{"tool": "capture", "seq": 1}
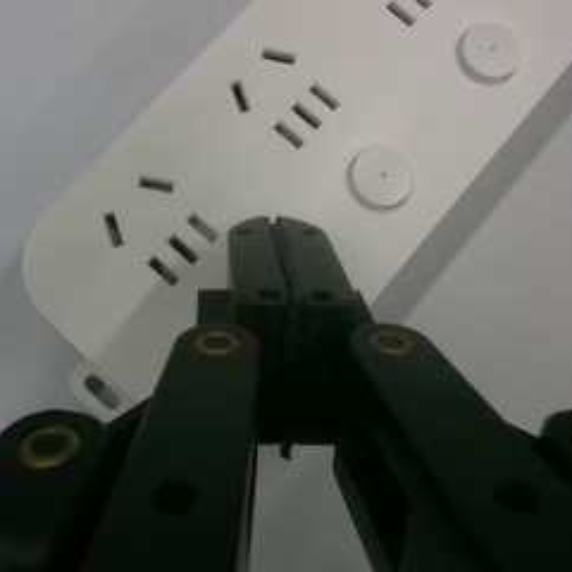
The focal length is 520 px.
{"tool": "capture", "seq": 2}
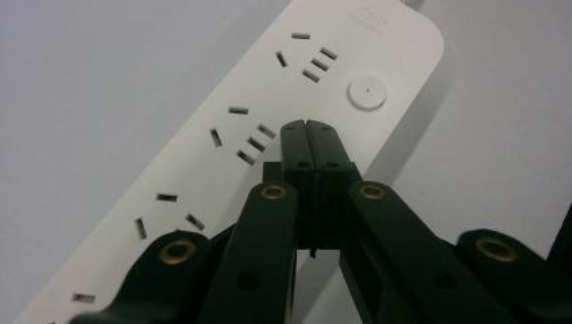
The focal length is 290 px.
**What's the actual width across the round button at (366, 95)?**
1.5 cm

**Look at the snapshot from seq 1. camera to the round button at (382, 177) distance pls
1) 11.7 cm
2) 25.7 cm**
1) 11.7 cm

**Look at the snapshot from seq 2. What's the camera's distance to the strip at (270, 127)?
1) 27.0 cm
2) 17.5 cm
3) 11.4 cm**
3) 11.4 cm

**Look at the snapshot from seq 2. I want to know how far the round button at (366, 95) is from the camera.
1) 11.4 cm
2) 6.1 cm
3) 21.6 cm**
1) 11.4 cm

